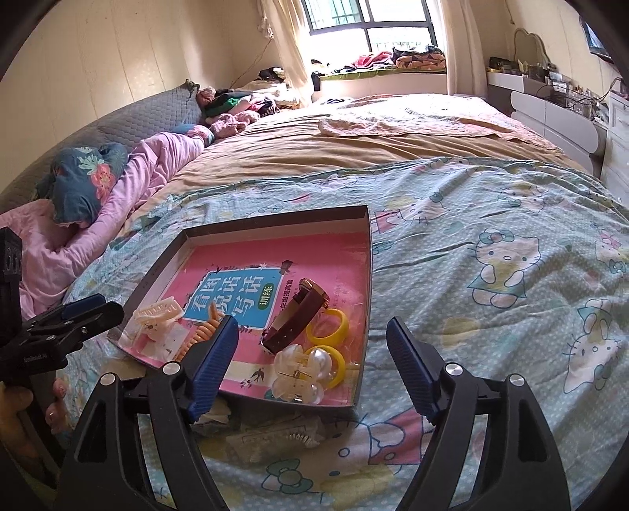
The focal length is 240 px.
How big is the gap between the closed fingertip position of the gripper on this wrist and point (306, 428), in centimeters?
7.8

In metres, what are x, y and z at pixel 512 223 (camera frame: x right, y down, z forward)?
(0.263, -0.047, 0.233)

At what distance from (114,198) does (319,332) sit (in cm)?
83.8

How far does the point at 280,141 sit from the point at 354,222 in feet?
2.235

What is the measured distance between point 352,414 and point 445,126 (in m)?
0.779

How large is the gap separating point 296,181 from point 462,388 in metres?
0.489

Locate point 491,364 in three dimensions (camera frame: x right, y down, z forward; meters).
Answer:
(0.141, 0.083, 0.136)

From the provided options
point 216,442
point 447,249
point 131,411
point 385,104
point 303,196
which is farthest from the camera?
point 385,104

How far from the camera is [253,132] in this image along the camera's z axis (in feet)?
3.769

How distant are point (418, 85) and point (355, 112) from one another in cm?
176.5

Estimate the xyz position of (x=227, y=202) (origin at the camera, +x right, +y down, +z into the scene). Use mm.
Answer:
(-185, -122, 497)

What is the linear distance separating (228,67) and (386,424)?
333.8 cm

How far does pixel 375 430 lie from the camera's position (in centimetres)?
13.4

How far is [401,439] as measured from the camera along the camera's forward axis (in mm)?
123

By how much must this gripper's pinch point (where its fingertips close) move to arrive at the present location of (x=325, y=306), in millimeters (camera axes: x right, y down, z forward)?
(11, 7, 87)

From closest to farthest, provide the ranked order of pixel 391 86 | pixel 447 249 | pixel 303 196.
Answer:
pixel 447 249 → pixel 303 196 → pixel 391 86

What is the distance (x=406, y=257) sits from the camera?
0.250 m

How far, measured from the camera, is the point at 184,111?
1551mm

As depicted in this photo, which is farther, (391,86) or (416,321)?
(391,86)

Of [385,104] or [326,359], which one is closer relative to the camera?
[326,359]

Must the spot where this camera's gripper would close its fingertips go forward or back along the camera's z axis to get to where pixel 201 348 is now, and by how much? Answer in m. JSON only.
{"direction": "back", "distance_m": 0.040}

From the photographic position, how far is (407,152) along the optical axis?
47.0 cm

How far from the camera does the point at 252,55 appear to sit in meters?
1.999

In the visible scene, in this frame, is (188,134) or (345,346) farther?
(188,134)

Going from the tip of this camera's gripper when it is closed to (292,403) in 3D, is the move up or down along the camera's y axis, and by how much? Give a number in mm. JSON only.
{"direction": "down", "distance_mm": 55}

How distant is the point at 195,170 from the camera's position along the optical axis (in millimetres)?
863

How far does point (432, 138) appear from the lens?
1.657 feet
